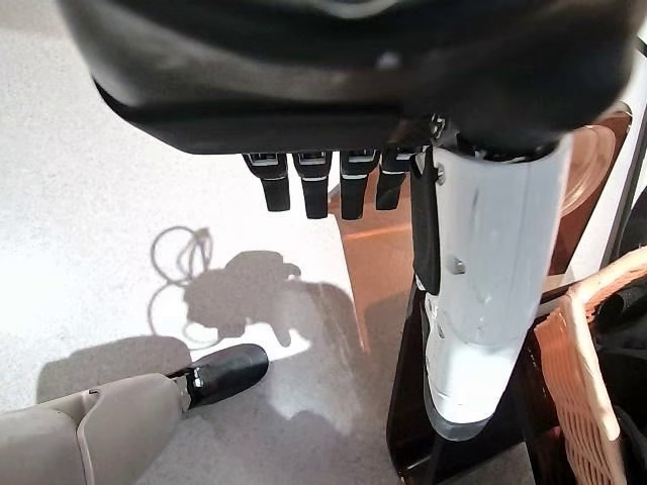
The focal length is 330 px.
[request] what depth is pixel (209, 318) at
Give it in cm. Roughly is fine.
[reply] 48 centimeters
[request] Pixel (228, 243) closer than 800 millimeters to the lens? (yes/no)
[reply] Yes
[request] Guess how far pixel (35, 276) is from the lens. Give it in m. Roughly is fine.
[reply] 0.43 meters
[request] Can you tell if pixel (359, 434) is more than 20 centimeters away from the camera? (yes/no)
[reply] Yes
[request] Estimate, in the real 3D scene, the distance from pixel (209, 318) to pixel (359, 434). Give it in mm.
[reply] 279 millimeters
